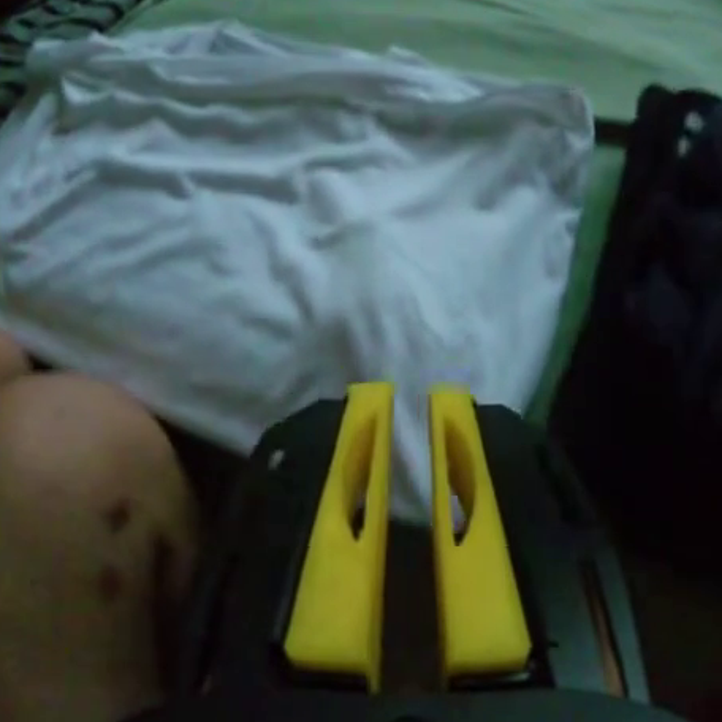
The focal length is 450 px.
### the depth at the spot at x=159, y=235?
31.8cm

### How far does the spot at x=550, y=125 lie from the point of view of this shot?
32.3cm

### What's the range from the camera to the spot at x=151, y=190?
33.4cm

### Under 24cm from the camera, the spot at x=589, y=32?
no

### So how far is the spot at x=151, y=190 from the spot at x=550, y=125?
32.9cm

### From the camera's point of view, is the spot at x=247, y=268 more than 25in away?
no

